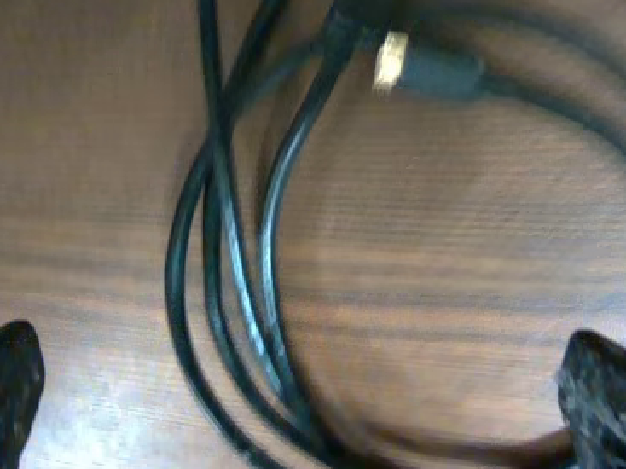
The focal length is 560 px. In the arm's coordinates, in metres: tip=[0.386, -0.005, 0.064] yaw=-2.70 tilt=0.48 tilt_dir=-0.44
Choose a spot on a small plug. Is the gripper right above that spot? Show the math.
Small plug: at (422, 69)
Going straight down, the gripper lands at: (382, 267)
Offset right in the picture ≈ 0.010 m
Offset up in the picture ≈ 0.057 m
Picture right, in the arm's axes = (cos(yaw), sin(yaw)) = (cos(-2.70), sin(-2.70)) = (-0.904, -0.427)
Picture up, in the arm's axes = (-sin(yaw), cos(yaw)) = (0.427, -0.904)
Move = offset right × picture right + offset up × picture up = 0.010 × (-0.904, -0.427) + 0.057 × (0.427, -0.904) = (0.015, -0.056) m
Goal = tip + move = (0.386, -0.005) + (0.015, -0.056) = (0.401, -0.061) m
Length of the move = √(0.015² + (-0.056)²) = 0.058 m
Lined up (within 0.02 m)? 0.058 ≥ 0.02, so no
